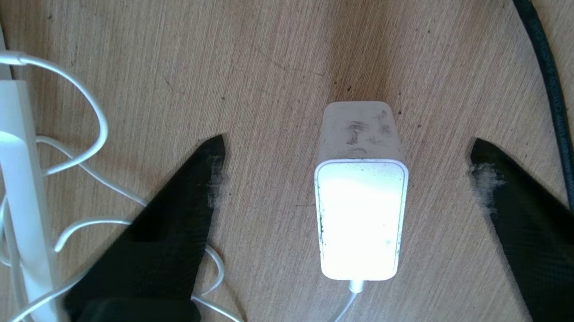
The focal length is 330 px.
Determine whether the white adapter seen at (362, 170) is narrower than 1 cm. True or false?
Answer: false
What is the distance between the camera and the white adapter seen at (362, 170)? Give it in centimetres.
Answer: 9.3
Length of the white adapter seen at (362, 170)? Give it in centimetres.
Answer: 6.4
